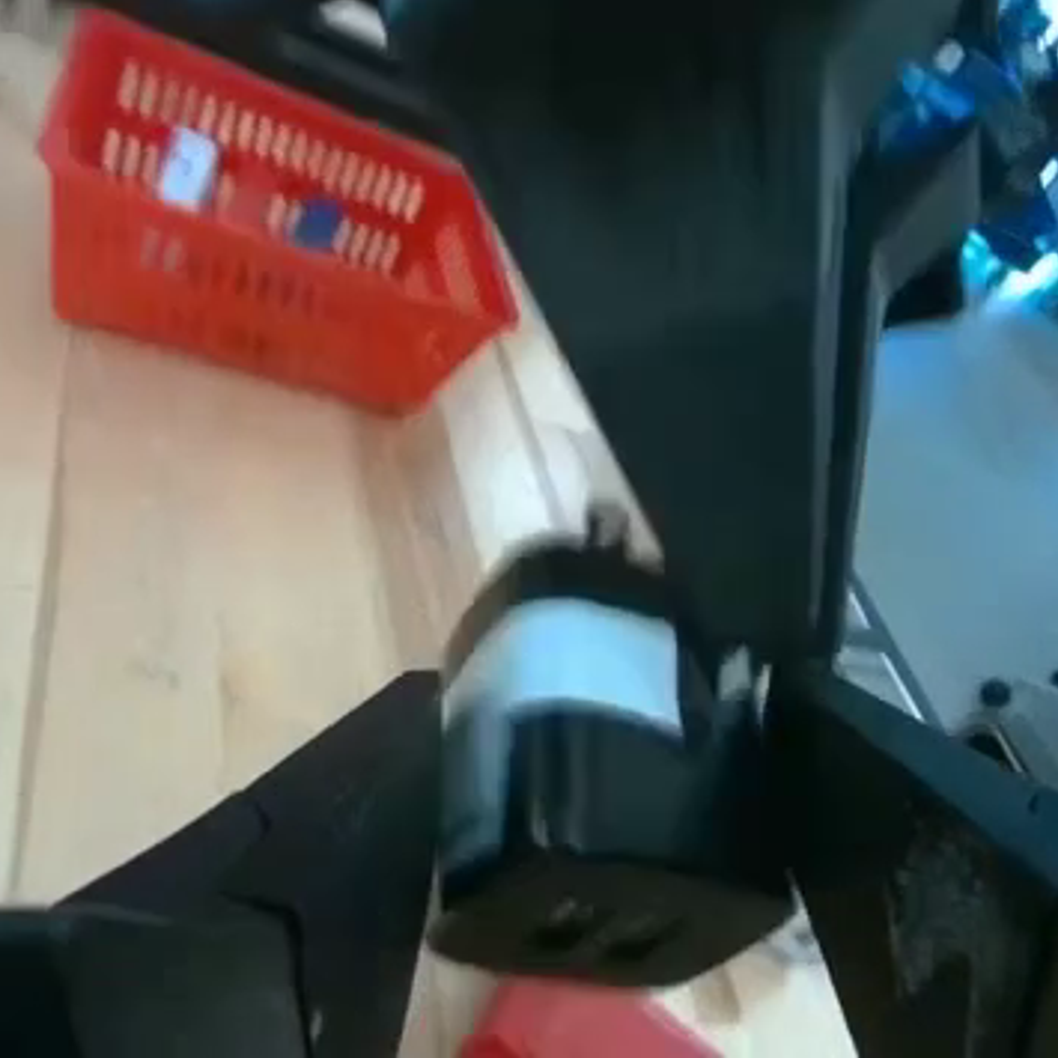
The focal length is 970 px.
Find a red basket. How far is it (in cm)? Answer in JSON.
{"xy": [353, 317], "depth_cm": 31.3}
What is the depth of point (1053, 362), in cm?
431.2
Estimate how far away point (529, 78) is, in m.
0.10
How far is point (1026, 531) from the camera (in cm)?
299.8
